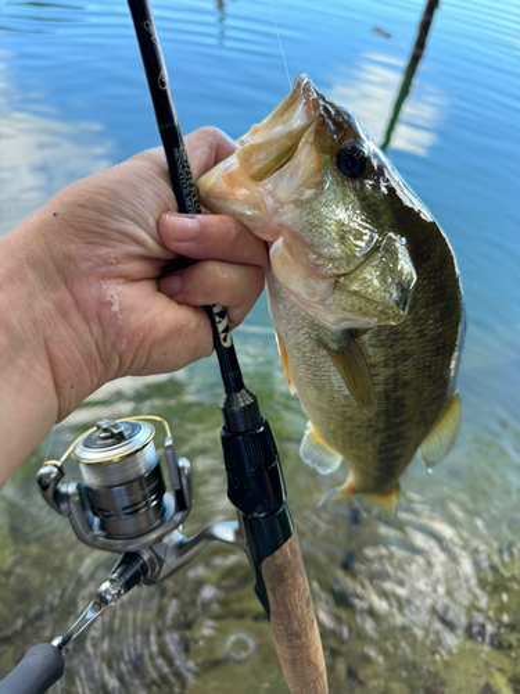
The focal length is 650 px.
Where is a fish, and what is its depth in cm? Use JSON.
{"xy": [351, 290], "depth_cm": 32.6}
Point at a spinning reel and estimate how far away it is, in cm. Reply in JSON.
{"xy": [129, 508], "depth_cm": 38.2}
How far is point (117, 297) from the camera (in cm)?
31.4
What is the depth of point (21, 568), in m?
0.553
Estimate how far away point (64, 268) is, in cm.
30.8
